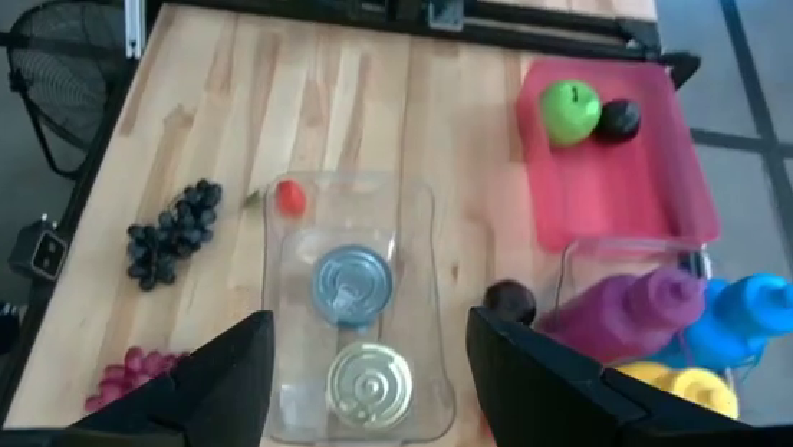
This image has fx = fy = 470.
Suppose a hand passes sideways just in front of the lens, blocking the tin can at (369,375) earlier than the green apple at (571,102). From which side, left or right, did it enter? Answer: left
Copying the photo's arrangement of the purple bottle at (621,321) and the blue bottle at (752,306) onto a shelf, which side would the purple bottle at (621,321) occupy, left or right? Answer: left
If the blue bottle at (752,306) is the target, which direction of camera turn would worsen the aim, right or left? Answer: left
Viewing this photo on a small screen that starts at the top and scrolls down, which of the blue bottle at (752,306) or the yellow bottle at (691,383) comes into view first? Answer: the blue bottle
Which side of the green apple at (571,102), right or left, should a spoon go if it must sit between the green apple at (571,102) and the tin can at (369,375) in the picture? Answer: left
